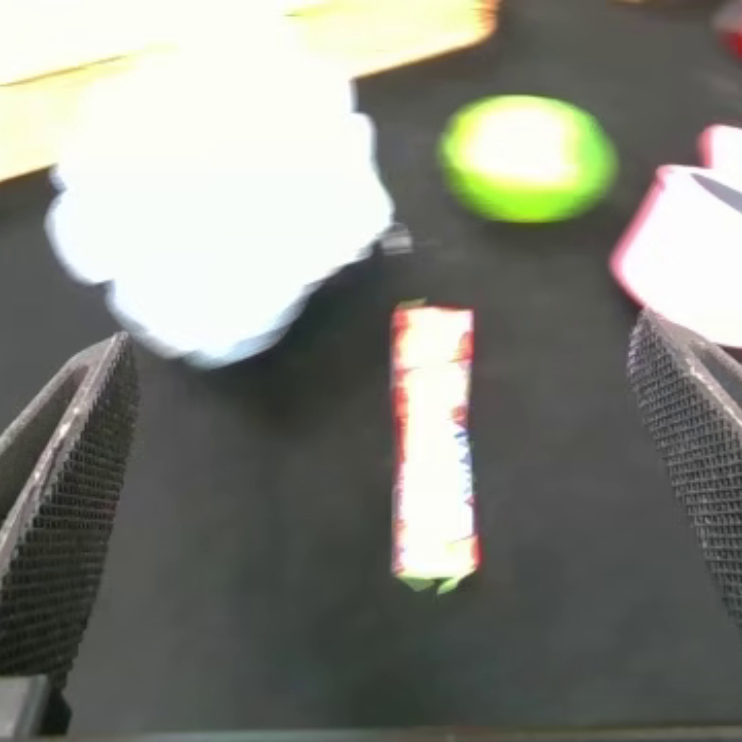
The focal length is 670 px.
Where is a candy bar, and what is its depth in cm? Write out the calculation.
Pixel: (433, 446)
Edges: (435, 308), (435, 586)
Size in pixels = 586 - 308 = 278 px
Real size ≈ 13.0 cm
Depth = focal length · real size / size in pixels = 670 · 13.0 / 278 = 31.3 cm
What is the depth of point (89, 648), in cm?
27.2
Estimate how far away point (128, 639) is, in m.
0.274
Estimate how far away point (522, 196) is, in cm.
32.8
